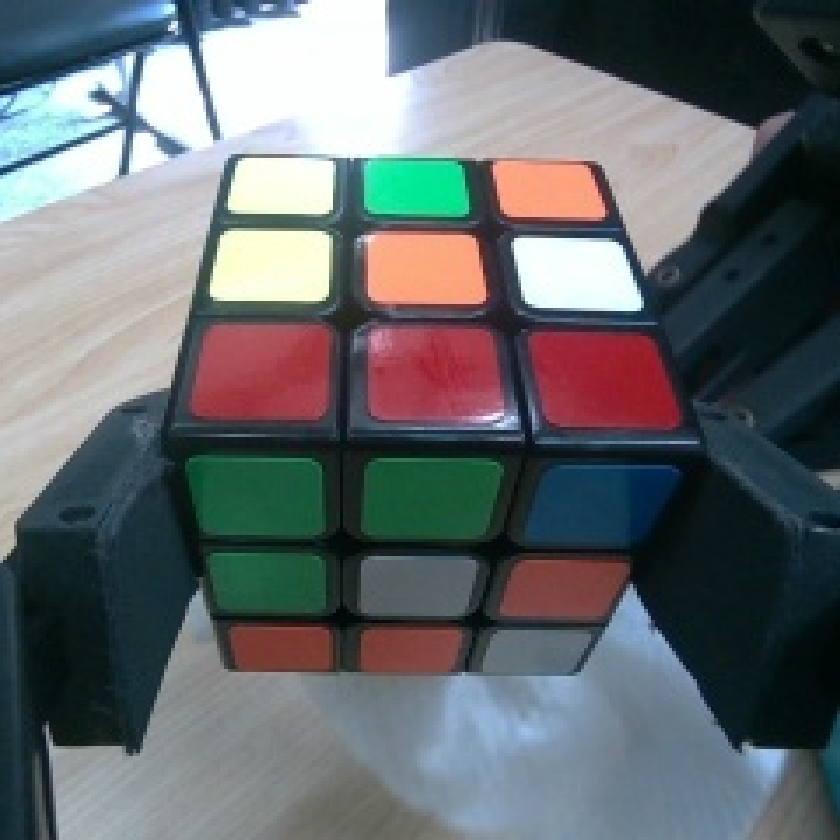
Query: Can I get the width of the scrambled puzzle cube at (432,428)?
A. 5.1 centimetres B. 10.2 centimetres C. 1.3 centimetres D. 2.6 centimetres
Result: A
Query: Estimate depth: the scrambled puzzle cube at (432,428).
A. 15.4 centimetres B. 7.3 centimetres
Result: B
